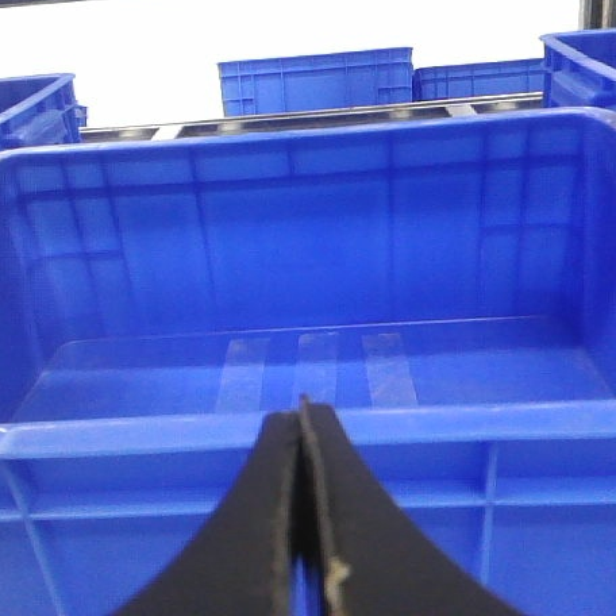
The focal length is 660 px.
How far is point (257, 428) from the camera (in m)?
0.192
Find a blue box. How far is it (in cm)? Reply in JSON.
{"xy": [512, 76], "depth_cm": 182.4}
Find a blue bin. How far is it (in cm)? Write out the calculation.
Location: (355, 79)
Edges: (222, 90), (410, 74)
Span in the image = sqrt((410 - 222)^2 + (90 - 74)^2) = 189 px
Actual span: about 42.5 cm
Depth = focal length * actual span / span in the image = 660 * 42.5 / 189 = 148.4 cm
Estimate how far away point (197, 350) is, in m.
0.518
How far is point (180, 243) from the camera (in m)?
0.501
